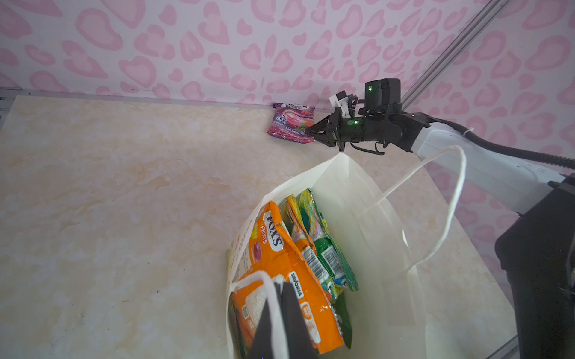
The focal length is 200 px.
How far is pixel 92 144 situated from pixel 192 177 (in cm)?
20.8

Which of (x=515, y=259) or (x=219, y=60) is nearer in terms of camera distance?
(x=515, y=259)

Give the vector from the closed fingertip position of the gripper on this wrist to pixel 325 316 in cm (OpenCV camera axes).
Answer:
(4.2, 7.0, 9.3)

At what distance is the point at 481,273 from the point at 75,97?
1131 mm

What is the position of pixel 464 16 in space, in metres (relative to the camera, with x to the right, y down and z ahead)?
(0.536, -0.442, 0.585)

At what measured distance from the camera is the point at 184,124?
0.510 meters

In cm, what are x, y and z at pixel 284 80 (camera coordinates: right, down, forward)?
(1.0, -27.6, 60.5)

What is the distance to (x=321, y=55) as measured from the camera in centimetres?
57.0

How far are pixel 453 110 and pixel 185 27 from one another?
83.9cm

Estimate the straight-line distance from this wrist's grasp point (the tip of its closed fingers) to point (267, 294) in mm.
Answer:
11

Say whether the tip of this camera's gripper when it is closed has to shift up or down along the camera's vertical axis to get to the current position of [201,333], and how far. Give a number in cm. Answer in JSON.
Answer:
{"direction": "down", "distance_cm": 18.4}

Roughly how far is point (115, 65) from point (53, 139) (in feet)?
0.629

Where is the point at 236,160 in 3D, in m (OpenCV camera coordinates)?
(-0.112, -0.044, 0.505)

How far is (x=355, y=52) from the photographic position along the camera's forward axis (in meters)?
0.591

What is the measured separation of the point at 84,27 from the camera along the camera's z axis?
38.9 cm

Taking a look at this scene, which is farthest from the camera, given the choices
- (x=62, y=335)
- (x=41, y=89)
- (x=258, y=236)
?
(x=41, y=89)

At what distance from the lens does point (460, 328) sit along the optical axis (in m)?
0.468

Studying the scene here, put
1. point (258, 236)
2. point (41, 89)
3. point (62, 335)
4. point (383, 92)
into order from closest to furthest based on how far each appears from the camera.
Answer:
point (258, 236), point (62, 335), point (383, 92), point (41, 89)

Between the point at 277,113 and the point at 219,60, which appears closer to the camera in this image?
the point at 219,60

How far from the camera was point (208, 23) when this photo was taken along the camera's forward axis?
17.24 inches

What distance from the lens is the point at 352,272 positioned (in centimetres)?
26.7

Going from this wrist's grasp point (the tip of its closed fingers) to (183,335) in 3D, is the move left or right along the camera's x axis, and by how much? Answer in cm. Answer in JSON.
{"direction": "left", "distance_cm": 15.4}

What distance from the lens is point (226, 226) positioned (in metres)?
0.419

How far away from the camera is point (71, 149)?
0.402 m

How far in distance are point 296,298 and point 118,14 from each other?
21.99 inches

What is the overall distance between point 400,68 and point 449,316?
68.9 centimetres

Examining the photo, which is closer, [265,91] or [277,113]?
[277,113]
